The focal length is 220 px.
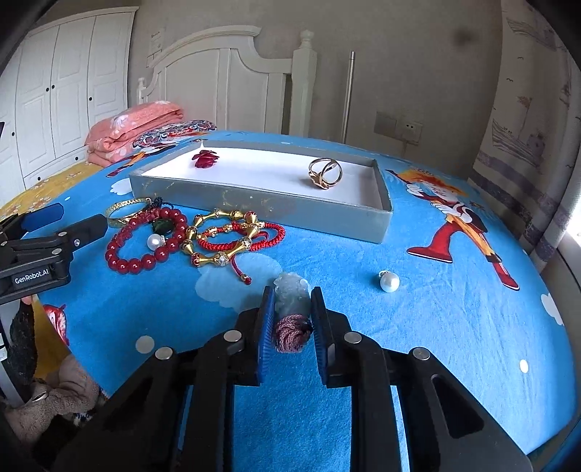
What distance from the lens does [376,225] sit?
0.18 metres

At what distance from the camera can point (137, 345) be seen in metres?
0.10

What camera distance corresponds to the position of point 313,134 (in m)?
0.88

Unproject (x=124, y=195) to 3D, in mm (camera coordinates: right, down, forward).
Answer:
(-233, -63, 244)

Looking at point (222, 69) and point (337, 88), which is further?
point (222, 69)

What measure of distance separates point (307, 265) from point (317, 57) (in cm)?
92.0

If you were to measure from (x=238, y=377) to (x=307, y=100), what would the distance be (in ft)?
3.04

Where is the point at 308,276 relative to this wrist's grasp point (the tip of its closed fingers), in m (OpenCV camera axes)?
(0.010, -0.011, 0.025)

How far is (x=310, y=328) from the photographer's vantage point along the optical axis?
102 millimetres

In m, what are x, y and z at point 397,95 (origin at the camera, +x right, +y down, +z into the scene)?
(0.383, -0.529, 0.627)

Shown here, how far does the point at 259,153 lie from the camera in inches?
13.32

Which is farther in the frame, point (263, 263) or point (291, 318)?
point (263, 263)

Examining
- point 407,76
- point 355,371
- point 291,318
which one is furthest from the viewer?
point 407,76

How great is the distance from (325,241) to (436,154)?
76.2cm

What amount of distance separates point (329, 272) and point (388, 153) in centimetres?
77.9

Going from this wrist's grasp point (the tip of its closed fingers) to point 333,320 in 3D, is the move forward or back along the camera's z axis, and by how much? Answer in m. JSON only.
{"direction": "back", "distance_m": 0.040}

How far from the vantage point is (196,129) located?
74.3cm

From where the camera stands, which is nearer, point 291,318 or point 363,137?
point 291,318

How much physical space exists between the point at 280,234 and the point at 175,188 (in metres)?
0.13

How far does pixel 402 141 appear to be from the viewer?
2.318 feet

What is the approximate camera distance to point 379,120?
2.339 ft

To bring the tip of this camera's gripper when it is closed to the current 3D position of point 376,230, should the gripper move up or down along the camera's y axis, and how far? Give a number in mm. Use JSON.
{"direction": "up", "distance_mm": 45}

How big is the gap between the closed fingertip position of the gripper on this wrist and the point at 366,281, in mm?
58

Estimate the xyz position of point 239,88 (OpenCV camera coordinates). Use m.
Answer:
(-0.252, -0.720, 0.869)

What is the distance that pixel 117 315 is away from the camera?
0.11m

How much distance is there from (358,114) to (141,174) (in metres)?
0.79

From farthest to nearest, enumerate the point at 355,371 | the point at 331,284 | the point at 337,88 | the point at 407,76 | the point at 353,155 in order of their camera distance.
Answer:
the point at 337,88, the point at 407,76, the point at 353,155, the point at 331,284, the point at 355,371
